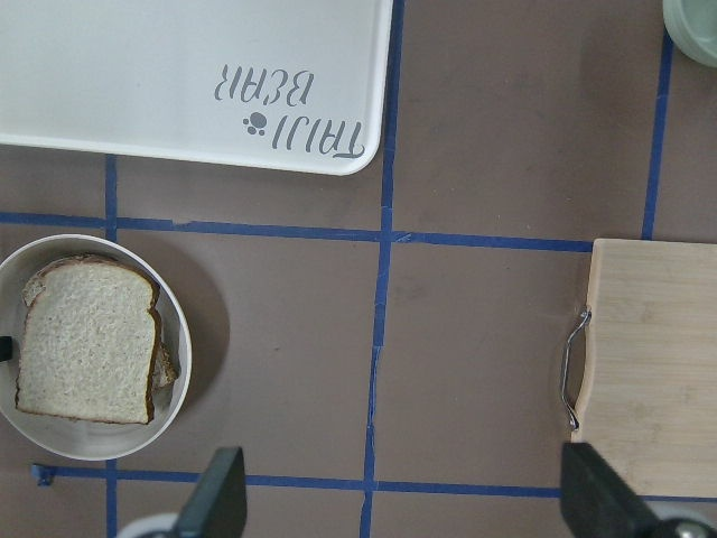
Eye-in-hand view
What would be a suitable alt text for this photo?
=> Sliced bread in a round white dish, near a white tray and a wooden board on a brown surface marked with blue tape.
What is the distance between the camera and the bread at pixel 85,354 (cm)?
=> Estimated at 45.0 centimetres.
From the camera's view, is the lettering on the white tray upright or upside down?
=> Upside down
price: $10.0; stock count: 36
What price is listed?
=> $10.0
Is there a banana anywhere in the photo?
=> No, there is no banana in the photo.
Checking: how far is the plate at pixel 101,443 from my camera right now (cm)?
=> Roughly 47.2 centimetres.
